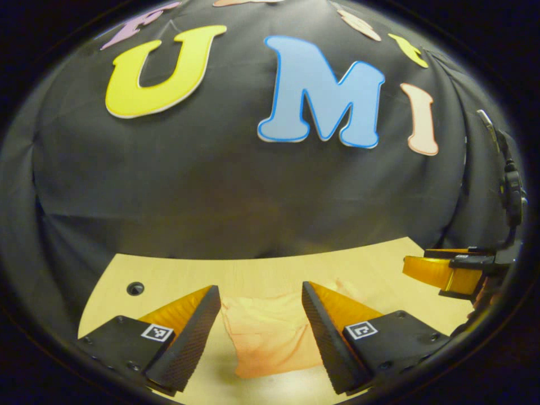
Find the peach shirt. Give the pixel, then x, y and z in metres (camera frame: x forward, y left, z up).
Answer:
(268, 337), at (0.262, -0.002, -0.305)

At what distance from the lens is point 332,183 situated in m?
0.440

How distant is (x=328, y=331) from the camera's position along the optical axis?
66 millimetres

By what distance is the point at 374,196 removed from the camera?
0.487 m

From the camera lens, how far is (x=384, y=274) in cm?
43.6

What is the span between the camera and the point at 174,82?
0.891 feet

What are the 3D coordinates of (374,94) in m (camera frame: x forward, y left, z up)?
(0.349, -0.295, 0.339)

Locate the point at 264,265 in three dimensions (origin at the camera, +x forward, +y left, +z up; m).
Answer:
(0.487, 0.015, -0.204)

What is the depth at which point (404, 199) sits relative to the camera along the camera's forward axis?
518mm

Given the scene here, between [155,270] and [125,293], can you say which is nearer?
[125,293]

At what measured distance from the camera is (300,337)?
10.36 inches

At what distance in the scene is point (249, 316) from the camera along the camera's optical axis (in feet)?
1.033

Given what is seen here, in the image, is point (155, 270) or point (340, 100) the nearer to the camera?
point (340, 100)

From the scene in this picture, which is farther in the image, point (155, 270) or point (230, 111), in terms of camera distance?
point (155, 270)

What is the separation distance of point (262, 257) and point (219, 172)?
1.003 ft

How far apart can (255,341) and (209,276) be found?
0.237 m

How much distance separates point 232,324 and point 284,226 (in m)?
0.309

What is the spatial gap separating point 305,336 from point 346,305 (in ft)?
0.951
